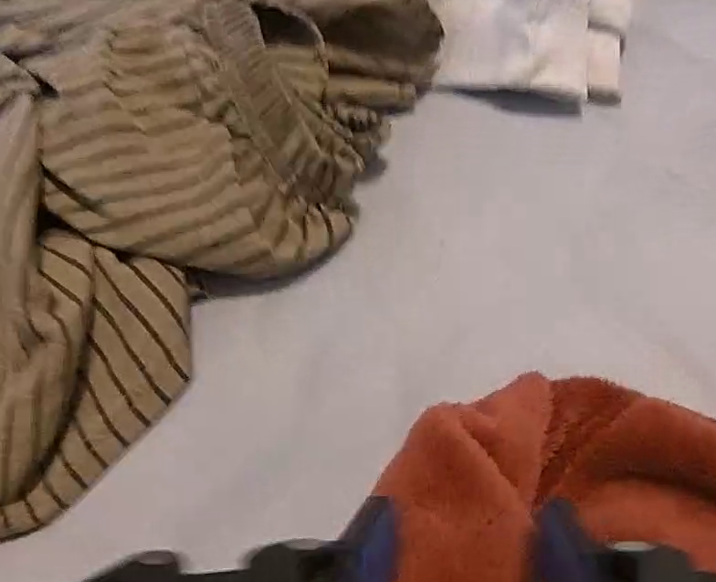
Input: what is distance of the point at [111, 367] to the camera
Answer in cm. No need to be exact. Return JSON.
Output: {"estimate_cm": 24}
Input: which one is more distant the point at [265, 191] or the point at [247, 458]
Return JSON.
Output: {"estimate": "point at [265, 191]"}
Input: Which one is deeper in the image, the point at [400, 35] or the point at [267, 449]? Return JSON.
Output: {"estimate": "point at [400, 35]"}
Input: The point at [304, 520]: less than 50 cm from camera? Return JSON.
Output: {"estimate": true}
Input: What is the depth value of the point at [166, 238], in cm? No need to be exact. Return JSON.
Output: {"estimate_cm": 26}
Input: Tell me how far it is between the point at [265, 191] and the point at [166, 238]. Answer in cm. No need to be exact. Return JSON.
Output: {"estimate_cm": 4}
